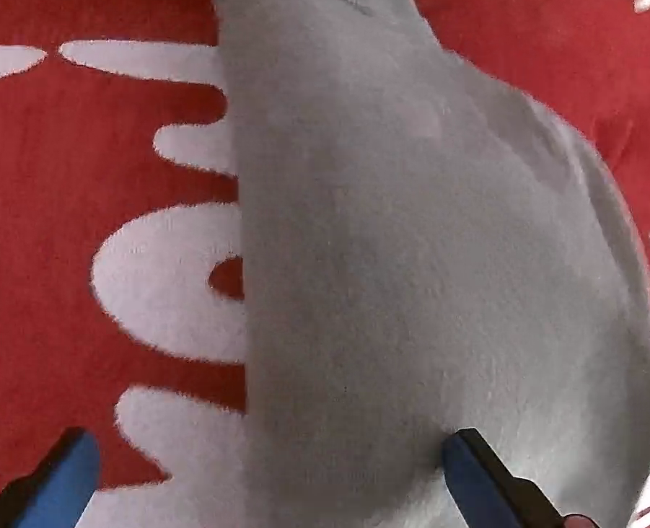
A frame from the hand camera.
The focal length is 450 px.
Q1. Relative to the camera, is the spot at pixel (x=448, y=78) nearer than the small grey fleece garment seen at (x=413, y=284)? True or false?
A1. false

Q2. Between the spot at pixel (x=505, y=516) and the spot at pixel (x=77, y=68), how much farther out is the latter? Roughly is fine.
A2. 60 mm

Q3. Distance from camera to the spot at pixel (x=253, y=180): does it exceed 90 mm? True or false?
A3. true

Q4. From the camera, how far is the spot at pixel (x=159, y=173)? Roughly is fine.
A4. 143 mm

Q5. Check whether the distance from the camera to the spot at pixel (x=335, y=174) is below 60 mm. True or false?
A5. false

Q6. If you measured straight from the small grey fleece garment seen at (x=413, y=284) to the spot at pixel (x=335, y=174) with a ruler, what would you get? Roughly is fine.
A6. 38 mm

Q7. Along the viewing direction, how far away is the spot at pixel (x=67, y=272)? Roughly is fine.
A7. 122 mm

